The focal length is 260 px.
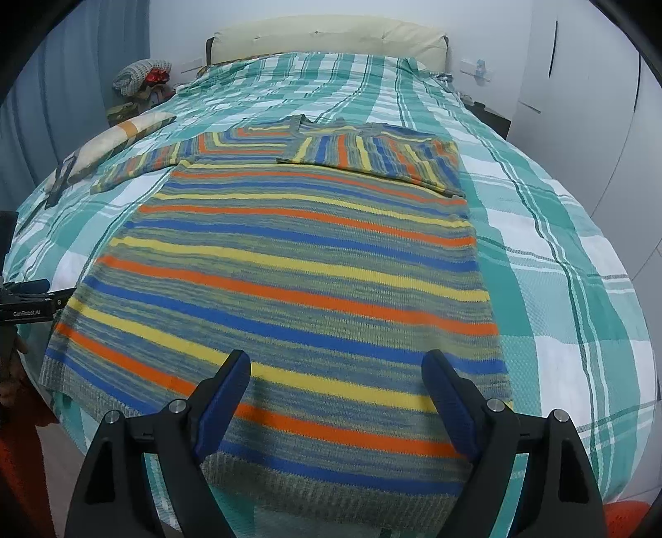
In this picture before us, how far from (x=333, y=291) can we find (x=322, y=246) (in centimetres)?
4.3

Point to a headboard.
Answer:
(326, 37)

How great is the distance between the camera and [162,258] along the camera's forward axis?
184 mm

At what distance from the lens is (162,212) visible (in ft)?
0.746

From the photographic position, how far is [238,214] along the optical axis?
219 millimetres

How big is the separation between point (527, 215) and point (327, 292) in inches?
11.21

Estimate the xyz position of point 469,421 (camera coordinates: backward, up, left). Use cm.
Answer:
(-6.6, -4.5, -4.4)

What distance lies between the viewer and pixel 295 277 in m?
0.175

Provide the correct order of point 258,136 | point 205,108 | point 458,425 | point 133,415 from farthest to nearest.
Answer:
point 205,108 → point 258,136 → point 133,415 → point 458,425

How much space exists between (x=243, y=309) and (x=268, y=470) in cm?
10.0

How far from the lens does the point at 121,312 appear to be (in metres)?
0.149

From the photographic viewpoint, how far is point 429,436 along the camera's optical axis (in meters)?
0.117

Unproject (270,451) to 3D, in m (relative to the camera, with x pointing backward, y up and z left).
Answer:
(-0.111, -0.088, 0.034)

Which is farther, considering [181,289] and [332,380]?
[181,289]

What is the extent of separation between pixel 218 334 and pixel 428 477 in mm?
151

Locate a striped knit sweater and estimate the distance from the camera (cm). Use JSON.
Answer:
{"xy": [298, 265], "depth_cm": 18.2}

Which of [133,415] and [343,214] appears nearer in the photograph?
[133,415]

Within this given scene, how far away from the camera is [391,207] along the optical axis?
237 mm

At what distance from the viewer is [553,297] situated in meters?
0.171
